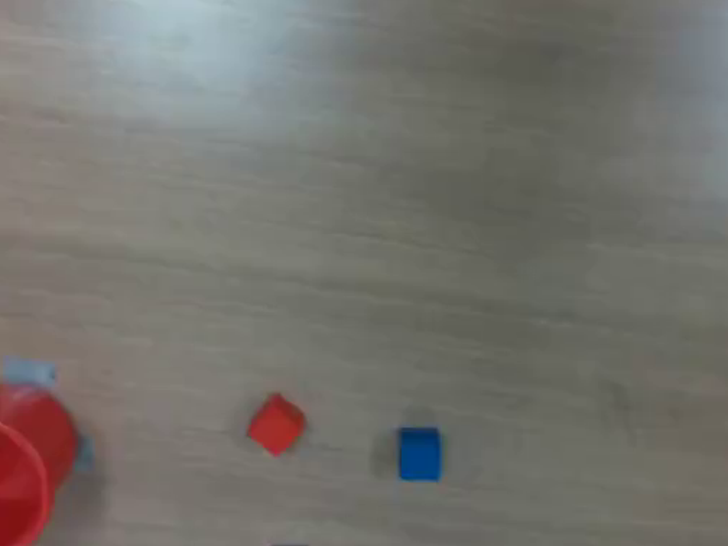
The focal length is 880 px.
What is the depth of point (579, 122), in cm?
53.8
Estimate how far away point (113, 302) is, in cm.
55.9
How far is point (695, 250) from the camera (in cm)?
55.6
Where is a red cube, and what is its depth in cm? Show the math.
Location: (278, 425)
Opposite edges: (262, 444), (293, 404)
Span in the image = sqrt((293 - 262)^2 + (444 - 404)^2) = 51 px
True span: about 3.1 cm
Distance from the camera = focal length * true span / span in the image = 880 * 3.1 / 51 = 53.5 cm
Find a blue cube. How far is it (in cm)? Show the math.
Location: (418, 442)
Opposite edges: (420, 428), (420, 480)
Span in the image = 480 - 428 = 52 px
True span: about 3.3 cm
Distance from the camera = focal length * true span / span in the image = 880 * 3.3 / 52 = 55.8 cm
